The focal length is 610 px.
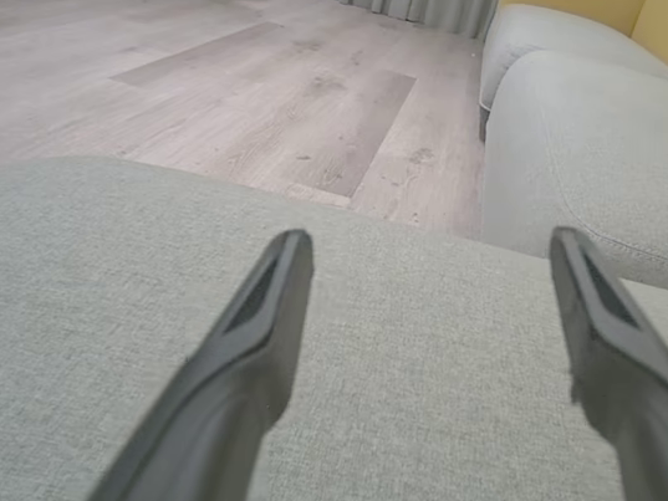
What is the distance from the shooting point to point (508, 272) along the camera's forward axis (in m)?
0.399

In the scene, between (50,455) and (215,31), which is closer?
(50,455)

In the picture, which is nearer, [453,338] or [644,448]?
[644,448]

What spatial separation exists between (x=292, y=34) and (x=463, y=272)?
2404 millimetres

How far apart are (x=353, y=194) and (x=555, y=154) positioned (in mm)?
599

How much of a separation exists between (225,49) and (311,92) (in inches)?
17.23

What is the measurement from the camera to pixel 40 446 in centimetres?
22.9

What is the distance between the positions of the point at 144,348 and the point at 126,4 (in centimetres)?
246.3

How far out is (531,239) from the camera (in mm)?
663

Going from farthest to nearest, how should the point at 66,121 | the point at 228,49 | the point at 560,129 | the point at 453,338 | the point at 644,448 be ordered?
1. the point at 228,49
2. the point at 66,121
3. the point at 560,129
4. the point at 453,338
5. the point at 644,448

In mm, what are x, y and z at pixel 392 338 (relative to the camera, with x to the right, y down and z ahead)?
(30, 44, 306)

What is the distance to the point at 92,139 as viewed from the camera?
132.3cm

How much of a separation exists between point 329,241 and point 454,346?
0.119 meters

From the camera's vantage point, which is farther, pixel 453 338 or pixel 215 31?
pixel 215 31

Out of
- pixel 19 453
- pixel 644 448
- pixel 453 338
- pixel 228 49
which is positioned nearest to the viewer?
pixel 644 448

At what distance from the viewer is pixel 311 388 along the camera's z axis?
26.7cm

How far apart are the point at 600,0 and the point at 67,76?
214.0cm

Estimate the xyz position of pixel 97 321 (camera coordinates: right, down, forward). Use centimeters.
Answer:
(-10.4, 3.1, 29.1)

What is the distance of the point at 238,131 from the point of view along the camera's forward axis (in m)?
1.513

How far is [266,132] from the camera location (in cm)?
153.5

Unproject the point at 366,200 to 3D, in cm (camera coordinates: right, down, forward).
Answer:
(7.1, -10.9, 131.4)

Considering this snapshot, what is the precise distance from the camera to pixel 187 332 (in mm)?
291

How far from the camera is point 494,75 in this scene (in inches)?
69.31
